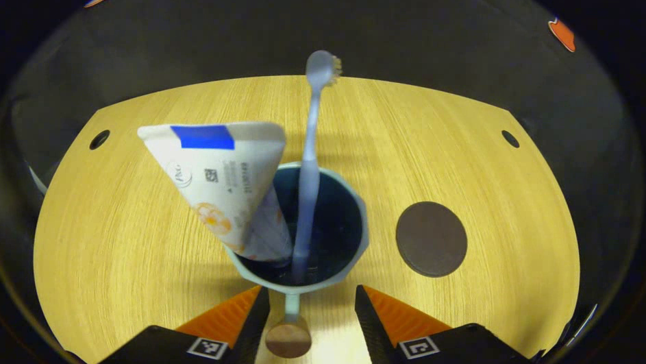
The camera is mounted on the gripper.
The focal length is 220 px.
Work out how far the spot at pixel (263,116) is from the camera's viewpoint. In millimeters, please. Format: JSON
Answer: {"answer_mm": 300}
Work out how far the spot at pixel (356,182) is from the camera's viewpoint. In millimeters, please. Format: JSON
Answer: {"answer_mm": 236}
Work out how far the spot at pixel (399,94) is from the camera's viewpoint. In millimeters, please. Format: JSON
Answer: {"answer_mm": 359}
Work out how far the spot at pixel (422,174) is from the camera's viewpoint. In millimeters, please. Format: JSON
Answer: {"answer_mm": 249}
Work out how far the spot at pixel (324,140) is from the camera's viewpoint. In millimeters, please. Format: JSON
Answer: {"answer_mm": 274}
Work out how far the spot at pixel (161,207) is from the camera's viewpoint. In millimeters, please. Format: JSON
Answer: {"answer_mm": 198}
